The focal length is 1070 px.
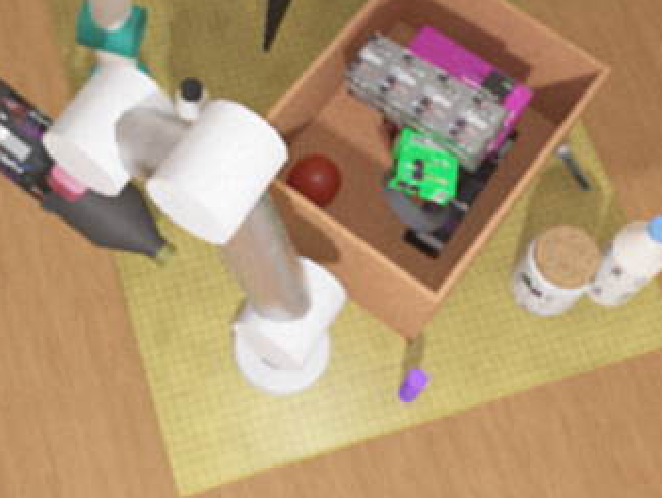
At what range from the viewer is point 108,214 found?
4.091 ft

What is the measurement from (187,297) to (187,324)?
0.116 feet

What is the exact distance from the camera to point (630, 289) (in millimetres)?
1382

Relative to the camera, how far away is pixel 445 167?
1.34 m

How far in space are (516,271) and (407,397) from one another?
0.22 m

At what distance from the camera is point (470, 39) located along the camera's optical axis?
1.50 metres

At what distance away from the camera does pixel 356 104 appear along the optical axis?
1.51 meters

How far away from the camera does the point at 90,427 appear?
203.6 cm

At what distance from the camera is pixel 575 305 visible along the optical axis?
4.721ft

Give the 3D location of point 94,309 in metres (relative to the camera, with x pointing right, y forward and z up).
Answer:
(-0.470, 2.116, -0.121)

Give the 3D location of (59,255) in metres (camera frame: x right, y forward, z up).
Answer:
(-0.549, 2.148, -0.013)

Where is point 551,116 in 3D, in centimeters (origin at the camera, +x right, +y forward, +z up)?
(31.1, 152.2, 18.7)

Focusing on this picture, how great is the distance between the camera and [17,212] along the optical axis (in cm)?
217.0

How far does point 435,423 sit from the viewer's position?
2113 mm
